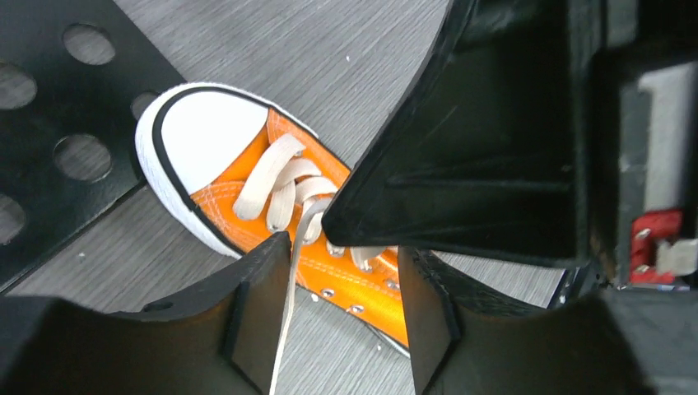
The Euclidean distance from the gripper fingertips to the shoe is 66 millimeters.
